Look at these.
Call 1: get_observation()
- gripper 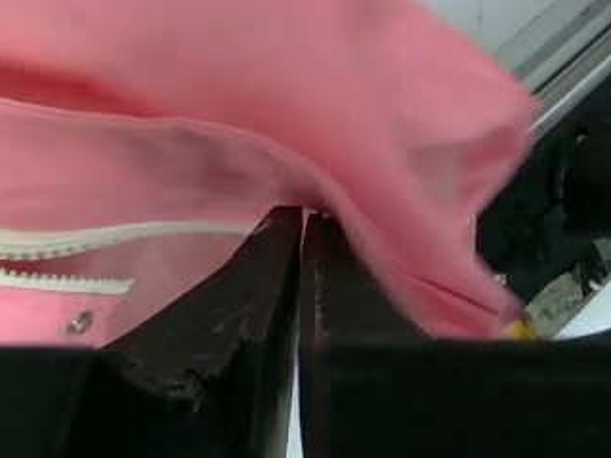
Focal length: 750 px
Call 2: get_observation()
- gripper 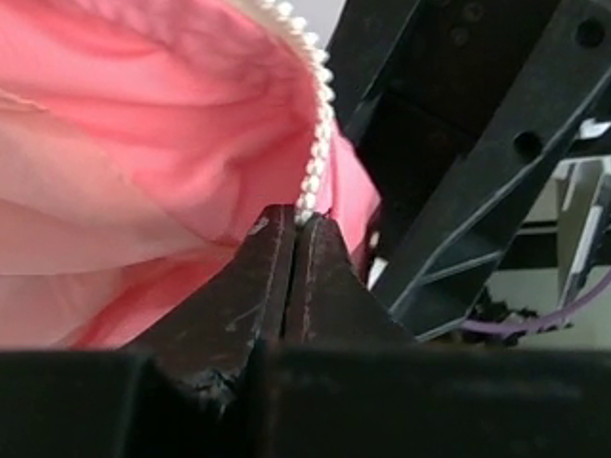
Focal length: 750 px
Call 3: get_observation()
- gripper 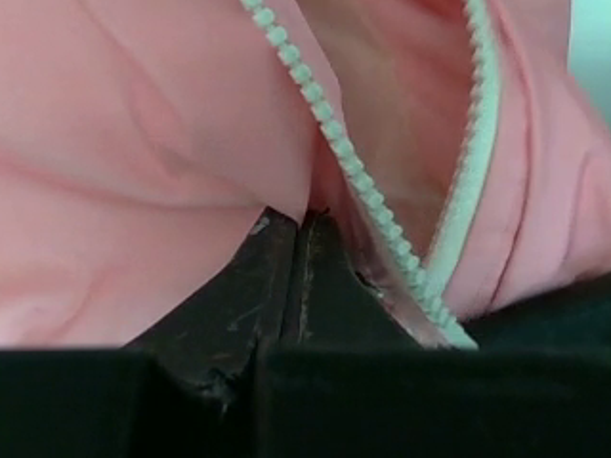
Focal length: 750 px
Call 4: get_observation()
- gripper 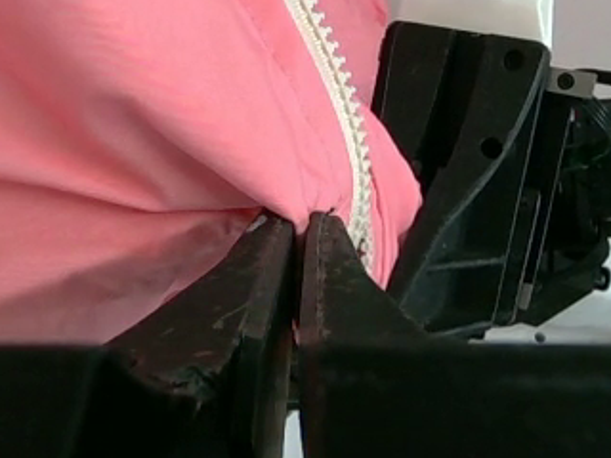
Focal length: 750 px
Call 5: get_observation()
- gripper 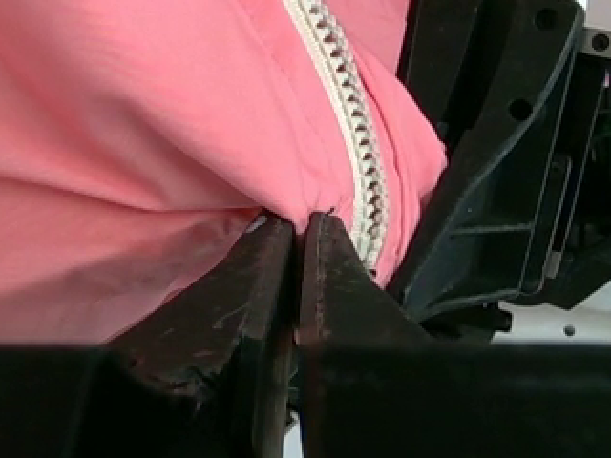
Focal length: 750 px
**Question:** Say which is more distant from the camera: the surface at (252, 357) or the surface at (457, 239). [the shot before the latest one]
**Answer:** Of the two, the surface at (252, 357) and the surface at (457, 239), the farther is the surface at (457, 239).

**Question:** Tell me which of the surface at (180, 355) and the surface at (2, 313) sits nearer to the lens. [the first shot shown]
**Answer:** Between the surface at (180, 355) and the surface at (2, 313), the one closer to the camera is the surface at (180, 355).

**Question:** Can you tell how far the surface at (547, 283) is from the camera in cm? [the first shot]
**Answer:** Relative to the camera, the surface at (547, 283) sits at a depth of 43.0 cm.

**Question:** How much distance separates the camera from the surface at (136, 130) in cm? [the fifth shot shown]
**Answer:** The surface at (136, 130) lies at roughly 13.2 cm from the camera.

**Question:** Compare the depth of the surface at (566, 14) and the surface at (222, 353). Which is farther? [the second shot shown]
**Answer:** Ranking the surface at (566, 14) and the surface at (222, 353) by depth, the farther comes out as the surface at (566, 14).

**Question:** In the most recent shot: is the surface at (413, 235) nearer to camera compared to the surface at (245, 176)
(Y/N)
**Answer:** N

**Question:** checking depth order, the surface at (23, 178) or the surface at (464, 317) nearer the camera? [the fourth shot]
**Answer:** The surface at (23, 178) and the surface at (464, 317) differ in depth, and the closer of them is the surface at (23, 178).

